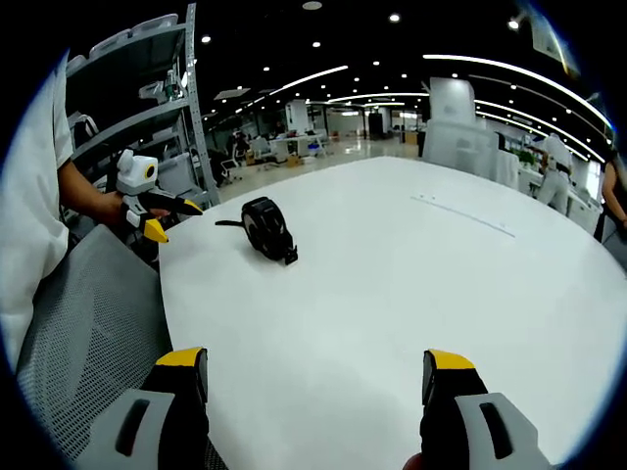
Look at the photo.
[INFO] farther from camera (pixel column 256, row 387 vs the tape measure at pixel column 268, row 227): tape measure at pixel column 268, row 227
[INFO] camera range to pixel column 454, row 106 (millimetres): 2786
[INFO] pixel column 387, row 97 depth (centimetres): 462.5
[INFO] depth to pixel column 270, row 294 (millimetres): 247
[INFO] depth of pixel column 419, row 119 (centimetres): 436.3
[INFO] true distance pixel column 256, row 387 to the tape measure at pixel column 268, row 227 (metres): 0.210
